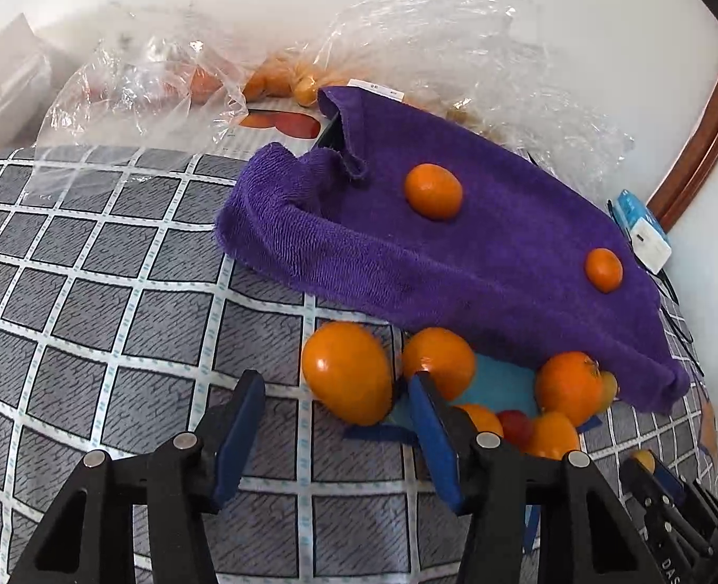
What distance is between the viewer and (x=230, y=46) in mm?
221

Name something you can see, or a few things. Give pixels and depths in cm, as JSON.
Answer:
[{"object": "checked bedspread", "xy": [78, 309], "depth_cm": 10.8}]

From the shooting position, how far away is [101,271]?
0.12 m

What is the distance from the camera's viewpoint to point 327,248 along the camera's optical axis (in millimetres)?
133

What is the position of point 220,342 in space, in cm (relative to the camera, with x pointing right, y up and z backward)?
(-5.6, -2.1, -12.2)

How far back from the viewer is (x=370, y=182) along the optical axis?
8.43 inches

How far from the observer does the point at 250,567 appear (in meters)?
0.08

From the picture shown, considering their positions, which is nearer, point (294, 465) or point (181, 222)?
point (294, 465)

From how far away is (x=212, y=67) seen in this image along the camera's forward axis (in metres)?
0.15

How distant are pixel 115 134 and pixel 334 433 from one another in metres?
0.24

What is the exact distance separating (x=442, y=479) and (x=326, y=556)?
0.191 feet

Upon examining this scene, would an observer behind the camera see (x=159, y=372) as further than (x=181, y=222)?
No

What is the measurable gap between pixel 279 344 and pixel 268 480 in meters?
0.06

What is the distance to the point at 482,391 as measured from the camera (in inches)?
5.89

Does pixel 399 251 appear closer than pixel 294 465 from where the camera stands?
No

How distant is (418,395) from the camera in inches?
4.09

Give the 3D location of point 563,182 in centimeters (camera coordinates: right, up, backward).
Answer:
(24.3, 12.8, -31.3)

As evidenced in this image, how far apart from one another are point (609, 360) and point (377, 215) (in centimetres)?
17.5
